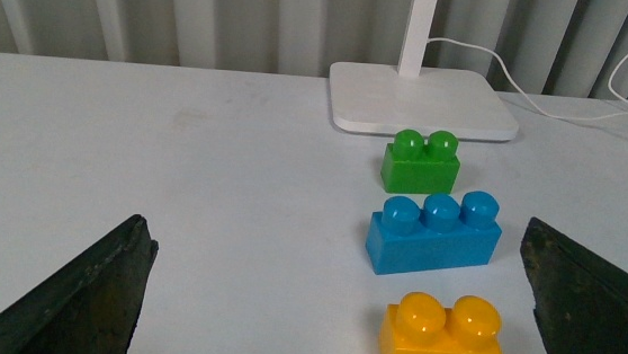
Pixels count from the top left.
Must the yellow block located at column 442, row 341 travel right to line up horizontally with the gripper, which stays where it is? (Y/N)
N
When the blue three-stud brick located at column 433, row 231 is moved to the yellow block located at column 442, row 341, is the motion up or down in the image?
Down
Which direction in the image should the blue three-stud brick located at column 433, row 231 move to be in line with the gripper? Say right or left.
Left
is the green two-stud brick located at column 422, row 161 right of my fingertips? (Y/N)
Y
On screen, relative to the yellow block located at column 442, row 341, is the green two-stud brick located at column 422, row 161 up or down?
Up
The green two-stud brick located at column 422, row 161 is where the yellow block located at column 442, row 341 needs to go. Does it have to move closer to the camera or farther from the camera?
Farther
